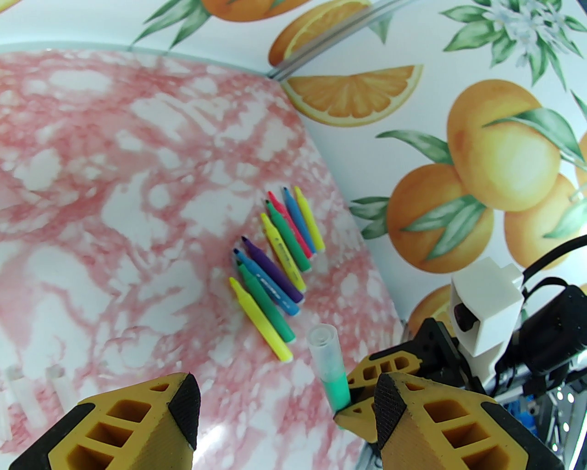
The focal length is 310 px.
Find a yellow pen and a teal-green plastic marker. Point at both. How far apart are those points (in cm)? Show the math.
Yellow pen: pixel (274, 237), depth ≈ 42.1 cm
Teal-green plastic marker: pixel (268, 307), depth ≈ 35.5 cm
Difference across the image ≈ 8.1 cm
Depth difference = 42.1 − 35.5 = 6.6 cm
Total distance = √(difference across the image² + depth difference²) = √(8.1² + 6.6²) = 10.4 cm
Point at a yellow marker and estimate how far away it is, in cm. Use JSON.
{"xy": [247, 302], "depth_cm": 33.5}
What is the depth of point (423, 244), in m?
0.69
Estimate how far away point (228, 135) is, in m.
0.44
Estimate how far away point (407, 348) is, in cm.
20.3
